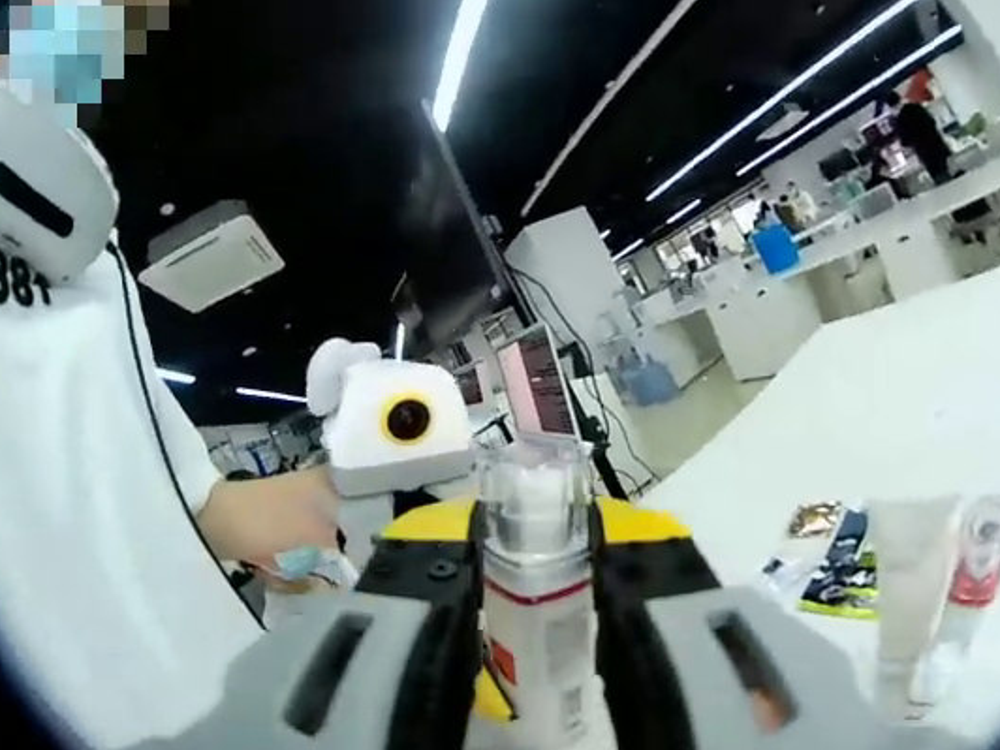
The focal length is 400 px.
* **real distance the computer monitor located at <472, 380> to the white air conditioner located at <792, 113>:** 212.7 inches
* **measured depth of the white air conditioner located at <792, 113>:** 157.2 inches
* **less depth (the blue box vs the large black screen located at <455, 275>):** The large black screen
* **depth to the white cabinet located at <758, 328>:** 104.2 inches
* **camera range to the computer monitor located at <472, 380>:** 66.7 inches
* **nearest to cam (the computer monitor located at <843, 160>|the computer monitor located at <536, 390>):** The computer monitor located at <536, 390>
